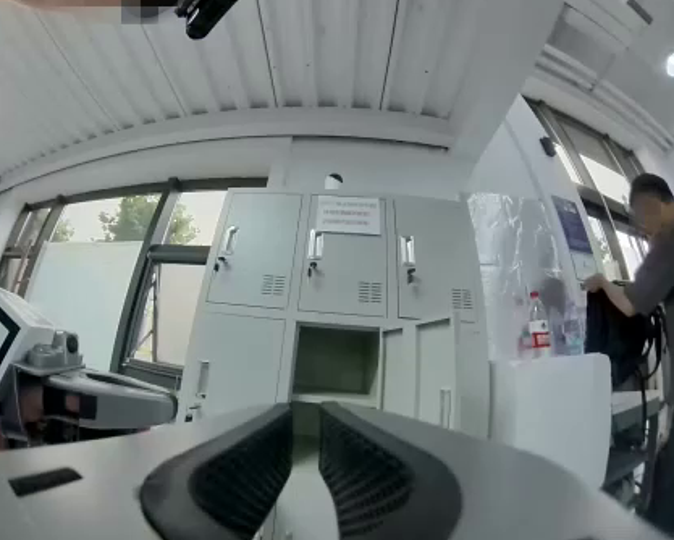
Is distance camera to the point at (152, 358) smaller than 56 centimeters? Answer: no
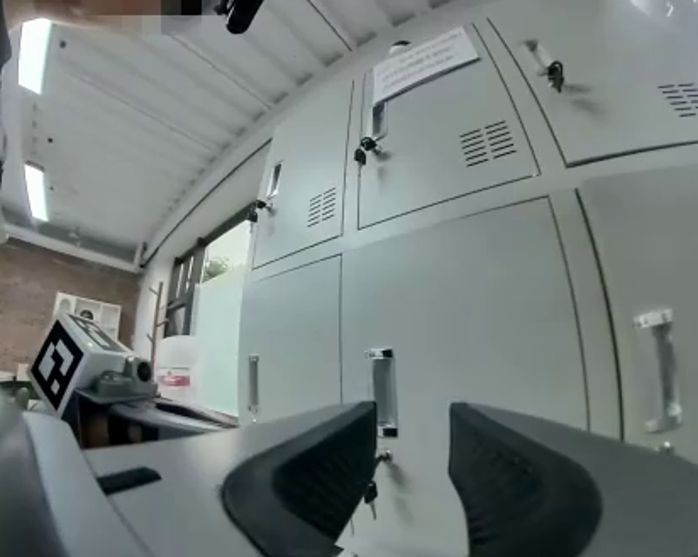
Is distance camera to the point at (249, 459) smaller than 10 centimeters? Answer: yes
